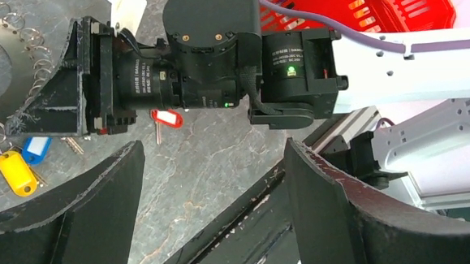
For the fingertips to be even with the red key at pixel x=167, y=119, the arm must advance 205 mm.
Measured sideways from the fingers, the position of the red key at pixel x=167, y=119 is 67 mm left.
